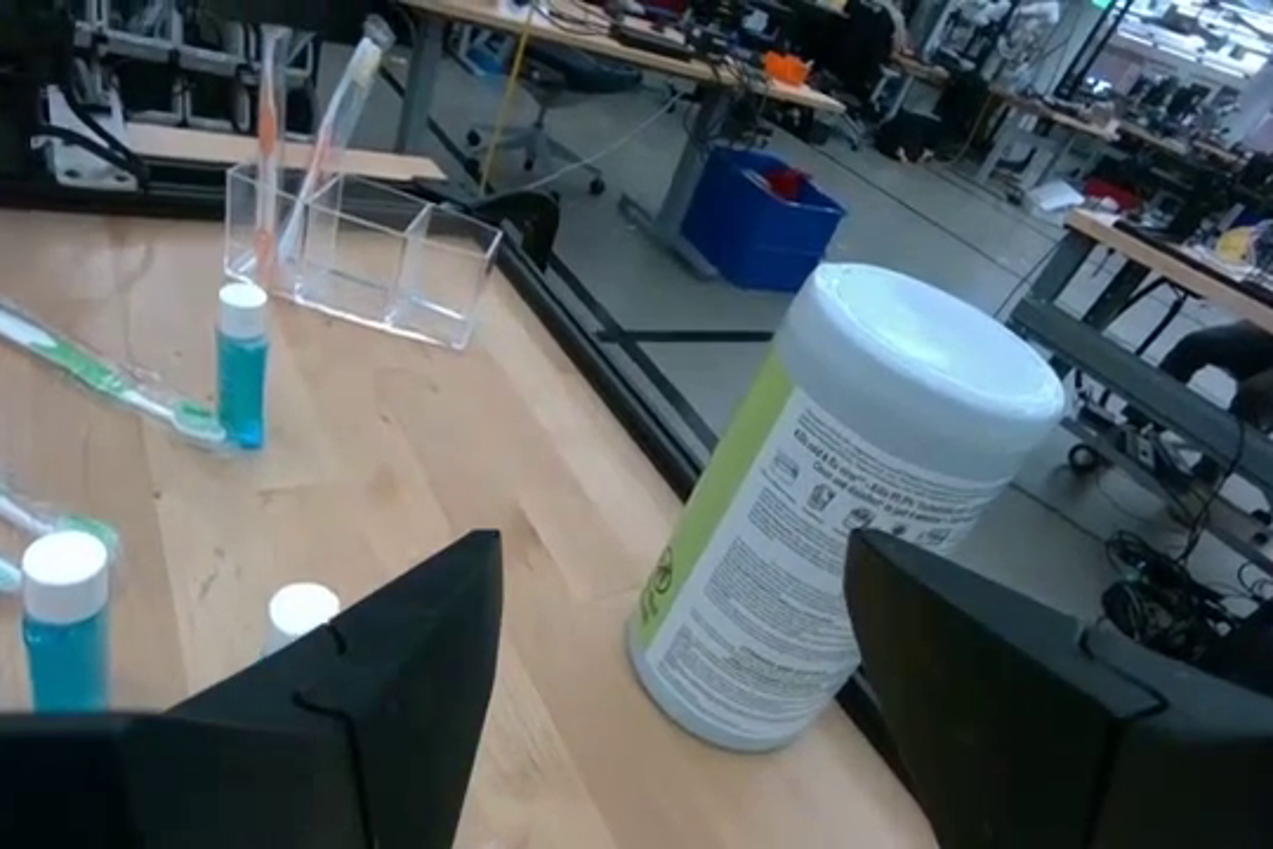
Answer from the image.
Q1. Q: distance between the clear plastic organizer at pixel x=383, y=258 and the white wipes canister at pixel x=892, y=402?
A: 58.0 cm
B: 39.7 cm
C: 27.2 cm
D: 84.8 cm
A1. B

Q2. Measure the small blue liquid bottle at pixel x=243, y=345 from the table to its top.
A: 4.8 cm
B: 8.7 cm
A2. B

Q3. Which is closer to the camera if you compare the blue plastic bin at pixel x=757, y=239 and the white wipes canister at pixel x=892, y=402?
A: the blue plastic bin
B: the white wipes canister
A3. B

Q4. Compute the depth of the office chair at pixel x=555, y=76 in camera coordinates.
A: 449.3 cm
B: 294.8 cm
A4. B

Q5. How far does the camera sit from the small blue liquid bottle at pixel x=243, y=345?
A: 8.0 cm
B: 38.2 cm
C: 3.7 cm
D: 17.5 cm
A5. B

